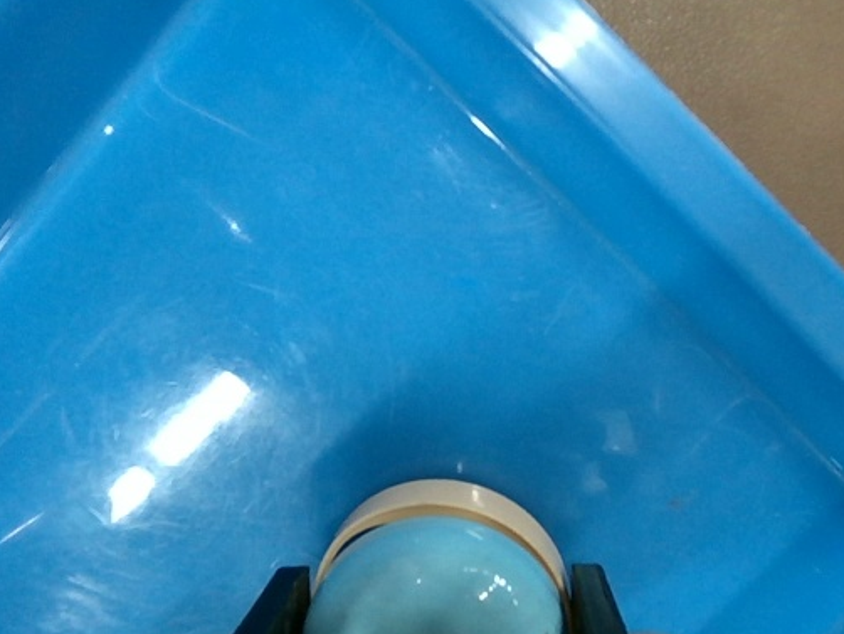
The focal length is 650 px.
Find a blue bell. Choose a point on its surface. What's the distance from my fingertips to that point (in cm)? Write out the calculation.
Where the fingertips would meet: pixel (438, 592), depth ≈ 16.4 cm
Blue bell: pixel (437, 626), depth ≈ 12.4 cm
Forward = object depth - fingertip depth = 12.4 - 16.4 = -4.0 cm
Right of the fingertips ≈ 0.3 cm
Down from the fingertips ≈ -0.8 cm
Distance = √(forward² + right² + down²) = √((-4.0)² + 0.3² + (-0.8)²) = 4.1 cm
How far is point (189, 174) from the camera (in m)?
0.150
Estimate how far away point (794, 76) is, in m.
0.148
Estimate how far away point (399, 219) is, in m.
0.152
